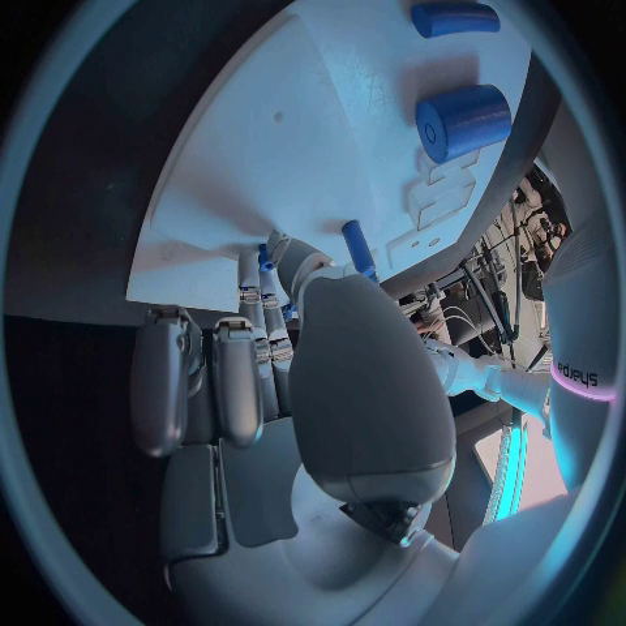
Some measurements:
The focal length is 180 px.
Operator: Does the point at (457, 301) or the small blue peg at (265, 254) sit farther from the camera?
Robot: The point at (457, 301).
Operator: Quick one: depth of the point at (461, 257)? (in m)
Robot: 0.44 meters.
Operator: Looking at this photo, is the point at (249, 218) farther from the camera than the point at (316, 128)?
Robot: Yes.
